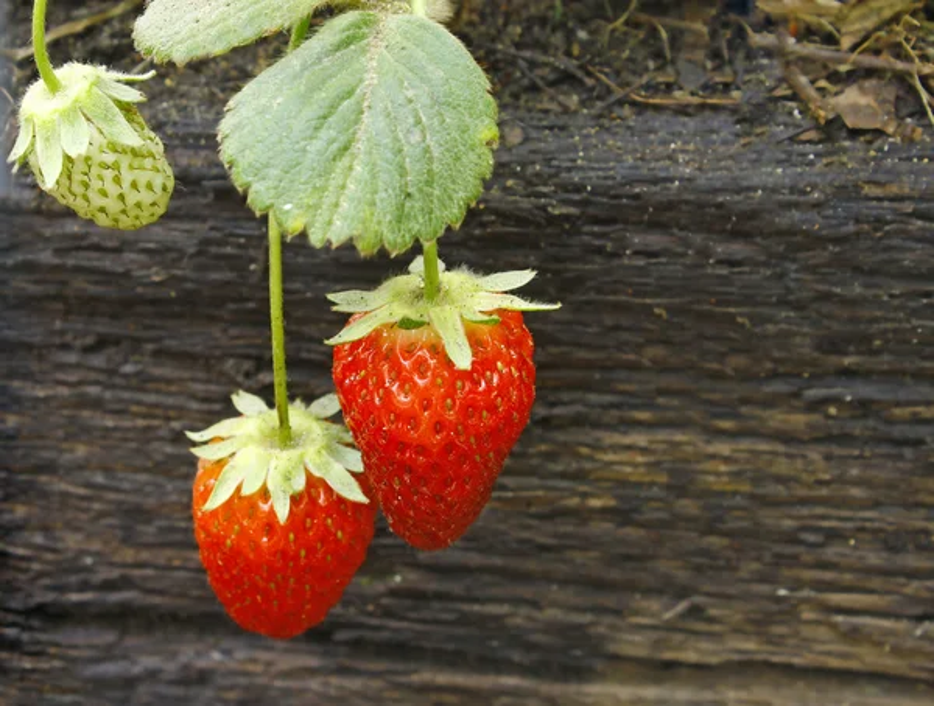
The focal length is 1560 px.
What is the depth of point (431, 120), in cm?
23.2
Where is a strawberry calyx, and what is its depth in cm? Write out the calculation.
Location: (438, 308)
Opposite edges: (335, 308), (559, 305)
Size in the image = √((559 - 335)² + (308 - 305)²) = 224 px
Real size ≈ 3.7 cm
Depth = focal length × real size / size in the image = 1560 × 3.7 / 224 = 25.8 cm
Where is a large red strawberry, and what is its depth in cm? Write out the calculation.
Location: (436, 394)
Opposite edges: (424, 546), (442, 272)
Size in the image = √((442 - 424)² + (546 - 272)²) = 275 px
Real size ≈ 4.6 cm
Depth = focal length × real size / size in the image = 1560 × 4.6 / 275 = 26.1 cm
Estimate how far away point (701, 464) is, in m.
0.33
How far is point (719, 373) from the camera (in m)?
0.32
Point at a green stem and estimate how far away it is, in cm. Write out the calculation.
Location: (276, 332)
Opposite edges: (270, 213), (282, 447)
Size in the image = √((282 - 270)² + (447 - 213)²) = 234 px
Real size ≈ 4.1 cm
Depth = focal length × real size / size in the image = 1560 × 4.1 / 234 = 27.3 cm
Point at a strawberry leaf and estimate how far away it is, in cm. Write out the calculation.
Location: (366, 132)
Opposite edges: (226, 164), (494, 104)
Size in the image = √((494 - 226)² + (164 - 104)²) = 275 px
Real size ≈ 4.1 cm
Depth = focal length × real size / size in the image = 1560 × 4.1 / 275 = 23.3 cm
